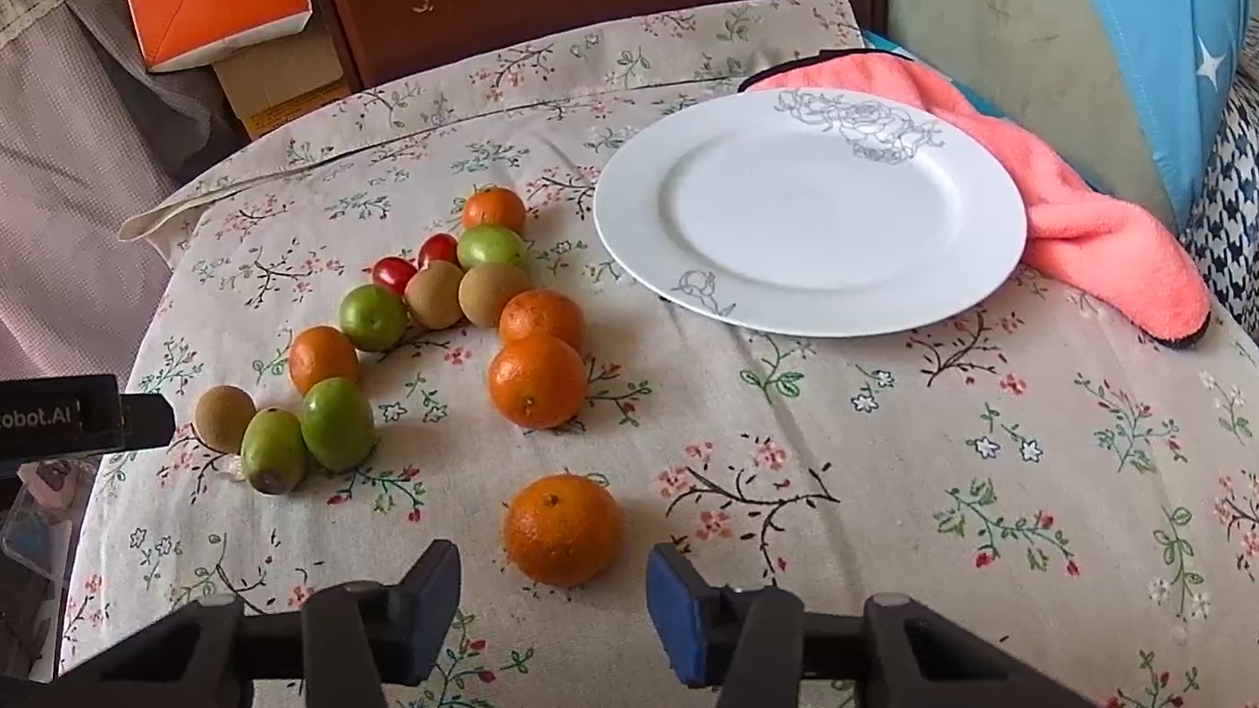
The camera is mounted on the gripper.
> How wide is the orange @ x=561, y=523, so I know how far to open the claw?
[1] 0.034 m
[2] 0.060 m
1
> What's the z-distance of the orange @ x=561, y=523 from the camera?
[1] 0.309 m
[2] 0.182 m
2
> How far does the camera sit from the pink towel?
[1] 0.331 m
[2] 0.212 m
2
